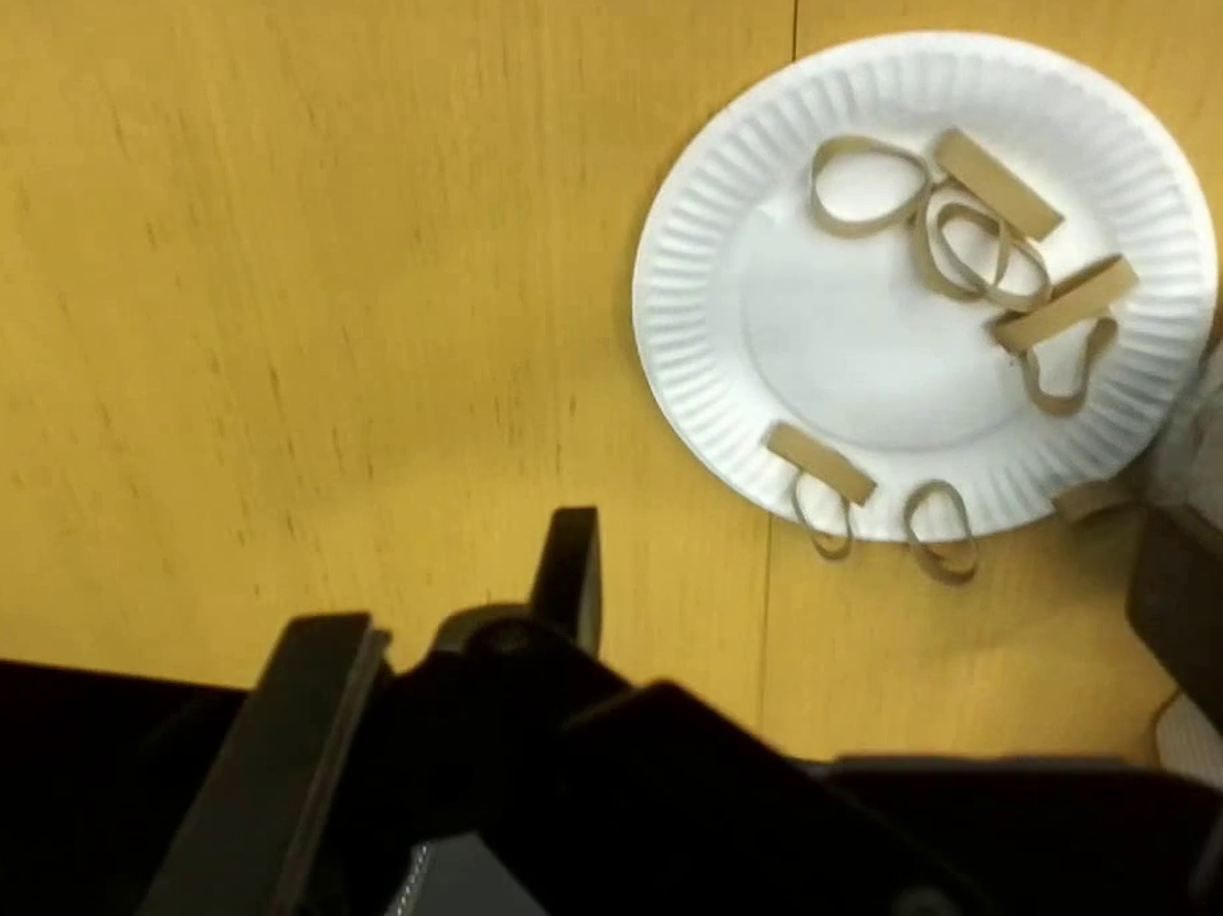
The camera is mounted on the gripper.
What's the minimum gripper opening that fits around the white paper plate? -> 0.229m.
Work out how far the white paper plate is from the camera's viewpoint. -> 0.423m.
